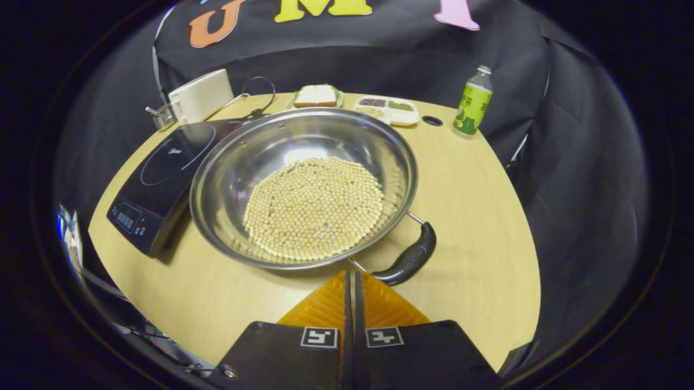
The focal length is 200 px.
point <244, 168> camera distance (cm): 27.0
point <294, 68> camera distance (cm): 59.9
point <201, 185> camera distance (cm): 20.1
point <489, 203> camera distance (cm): 27.9
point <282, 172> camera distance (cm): 28.7
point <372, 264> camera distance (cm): 21.3
